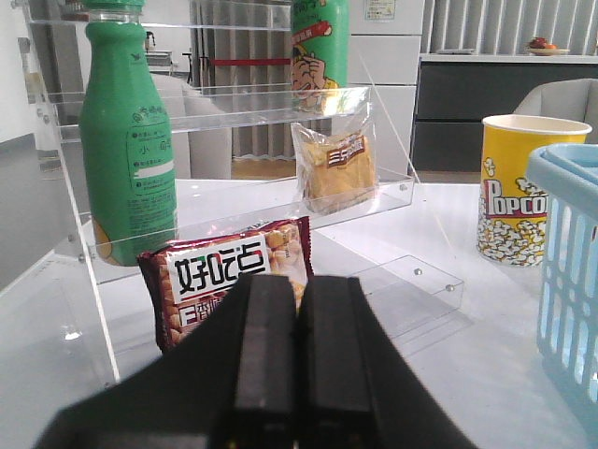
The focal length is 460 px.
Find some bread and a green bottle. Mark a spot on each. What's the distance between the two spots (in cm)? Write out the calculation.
Bread: at (338, 169), depth: about 45.2 cm
Green bottle: at (126, 150), depth: about 33.5 cm
Gap in the image plane: about 16.5 cm
Depth gap = 45.2 - 33.5 = 11.7 cm
Total distance = sqrt(gap in the image plane^2 + depth gap^2) = sqrt(16.5^2 + 11.7^2) = 20.2 cm
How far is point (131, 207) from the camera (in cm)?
34.8
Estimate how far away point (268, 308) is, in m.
0.098
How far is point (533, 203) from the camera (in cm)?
55.3
